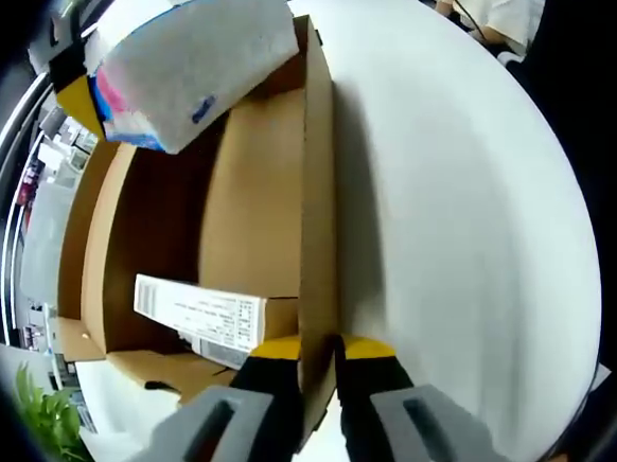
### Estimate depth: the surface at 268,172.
Approx. 204 millimeters.

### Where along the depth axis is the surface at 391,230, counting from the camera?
Approx. 158 millimeters.

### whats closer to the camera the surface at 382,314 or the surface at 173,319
The surface at 173,319.

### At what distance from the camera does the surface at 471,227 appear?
Approx. 139 millimeters.

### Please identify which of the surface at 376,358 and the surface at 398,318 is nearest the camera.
The surface at 376,358.

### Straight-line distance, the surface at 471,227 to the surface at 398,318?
Approx. 90 millimeters.

